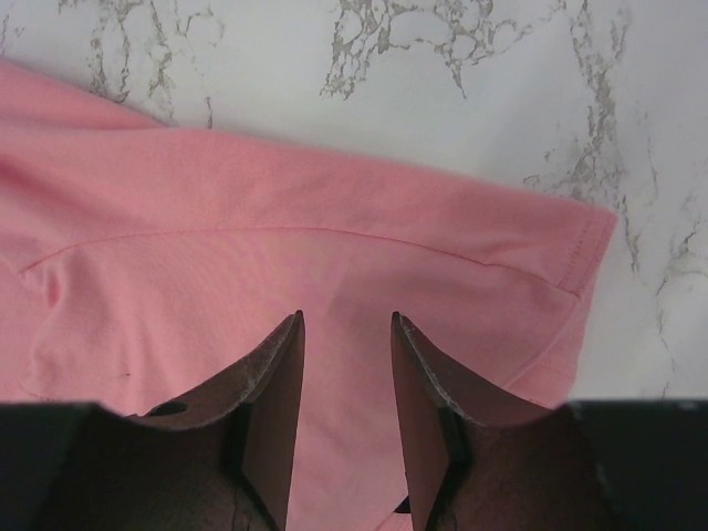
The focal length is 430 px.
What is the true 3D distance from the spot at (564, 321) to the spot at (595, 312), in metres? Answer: That's roughly 0.019 m.
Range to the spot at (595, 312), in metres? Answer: Somewhere near 0.180 m.
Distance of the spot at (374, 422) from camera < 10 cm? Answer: no
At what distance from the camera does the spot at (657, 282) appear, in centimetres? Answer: 17.8 cm or so.
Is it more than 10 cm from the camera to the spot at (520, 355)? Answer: yes
